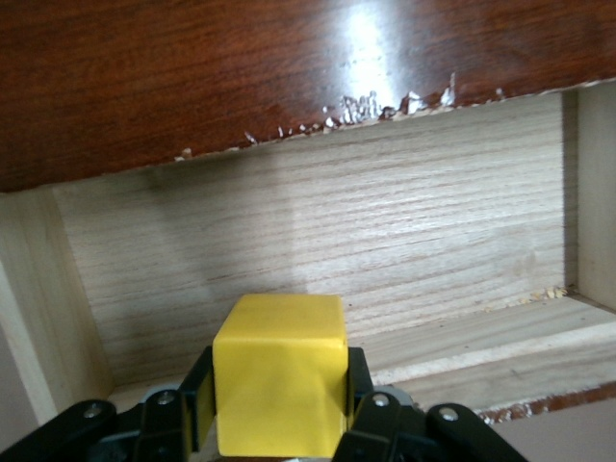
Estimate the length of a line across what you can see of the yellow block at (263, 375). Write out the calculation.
True size ≈ 4.7 cm
Endpoints: (215, 375), (346, 375)
Size in the image = 346 − 215 = 131 px
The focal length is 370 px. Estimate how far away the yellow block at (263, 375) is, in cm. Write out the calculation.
Depth = focal length × true size ÷ size in the image = 370 × 4.7 ÷ 131 = 13.3 cm
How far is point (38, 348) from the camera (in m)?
0.17
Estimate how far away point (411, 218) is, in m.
0.22
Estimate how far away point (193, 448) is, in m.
0.12
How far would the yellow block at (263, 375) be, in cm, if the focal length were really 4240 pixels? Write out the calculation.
Depth = focal length × true size ÷ size in the image = 4240 × 4.7 ÷ 131 = 152.1 cm
